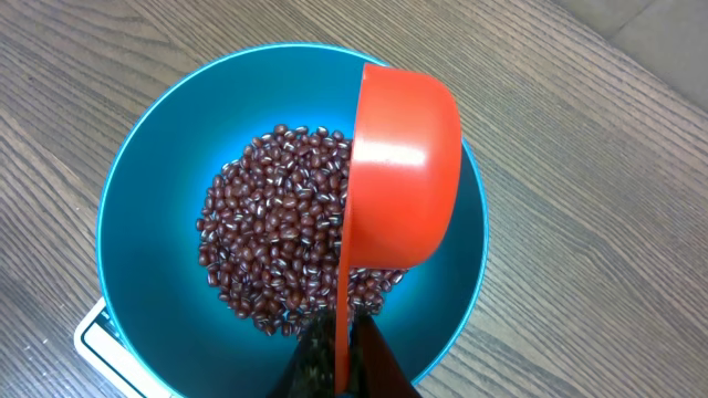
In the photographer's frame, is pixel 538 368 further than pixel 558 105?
No

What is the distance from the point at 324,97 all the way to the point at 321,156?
33 mm

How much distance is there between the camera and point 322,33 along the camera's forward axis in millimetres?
289

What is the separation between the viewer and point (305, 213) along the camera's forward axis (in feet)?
0.633

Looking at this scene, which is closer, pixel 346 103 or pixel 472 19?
pixel 346 103

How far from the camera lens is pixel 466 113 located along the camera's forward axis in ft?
0.921

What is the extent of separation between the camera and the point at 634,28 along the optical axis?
28.8cm

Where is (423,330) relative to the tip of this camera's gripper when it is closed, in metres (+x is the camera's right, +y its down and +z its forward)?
(0.034, 0.027, 0.072)

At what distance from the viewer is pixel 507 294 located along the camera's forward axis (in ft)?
0.827

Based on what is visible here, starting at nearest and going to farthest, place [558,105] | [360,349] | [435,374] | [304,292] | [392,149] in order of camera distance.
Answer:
1. [360,349]
2. [392,149]
3. [304,292]
4. [435,374]
5. [558,105]

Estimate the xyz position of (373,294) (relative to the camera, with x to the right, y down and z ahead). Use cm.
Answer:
(1.2, 5.4, 20.0)

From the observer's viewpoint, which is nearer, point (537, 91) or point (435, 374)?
point (435, 374)

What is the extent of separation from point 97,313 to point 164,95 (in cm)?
15.0

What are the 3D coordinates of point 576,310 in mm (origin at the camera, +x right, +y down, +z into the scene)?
(160, 80, 253)

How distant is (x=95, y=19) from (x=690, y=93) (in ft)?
1.588

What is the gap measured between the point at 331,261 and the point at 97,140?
0.201 m

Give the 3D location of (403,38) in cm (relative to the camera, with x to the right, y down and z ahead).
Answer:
(4.3, -13.0, 29.3)

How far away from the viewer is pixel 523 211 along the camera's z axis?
0.266 metres

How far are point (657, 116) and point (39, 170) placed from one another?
47.5 cm

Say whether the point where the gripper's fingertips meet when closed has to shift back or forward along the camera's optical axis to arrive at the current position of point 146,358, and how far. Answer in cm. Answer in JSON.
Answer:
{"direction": "forward", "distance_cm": 4.4}

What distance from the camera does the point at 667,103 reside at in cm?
29.4

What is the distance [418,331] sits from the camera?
17.0 centimetres

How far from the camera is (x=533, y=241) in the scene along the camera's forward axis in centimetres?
26.2

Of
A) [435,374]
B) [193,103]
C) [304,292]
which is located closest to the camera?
[193,103]

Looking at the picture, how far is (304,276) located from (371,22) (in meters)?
0.216

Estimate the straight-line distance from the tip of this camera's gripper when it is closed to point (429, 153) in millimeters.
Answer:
51

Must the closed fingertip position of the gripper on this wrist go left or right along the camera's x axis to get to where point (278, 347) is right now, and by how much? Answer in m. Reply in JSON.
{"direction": "left", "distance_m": 0.039}
